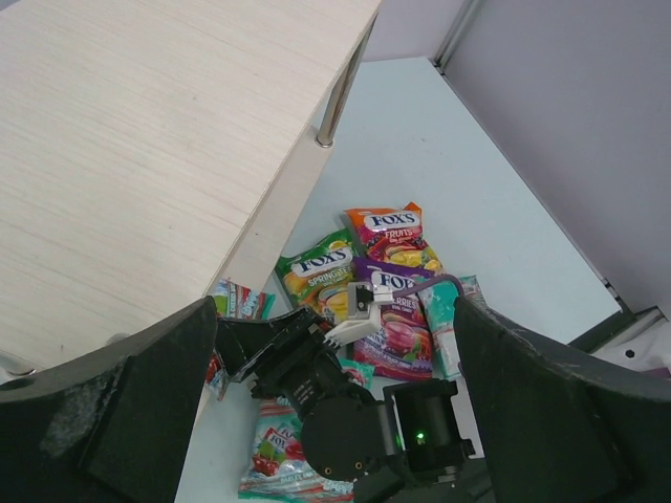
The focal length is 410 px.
Q: Is the purple bag at pixel column 399, row 350 right of the gripper or left of it?
A: right
Q: Advance the TCP 10 in along its approach direction: would it remain short of the purple bag at pixel column 399, row 350?
A: No.
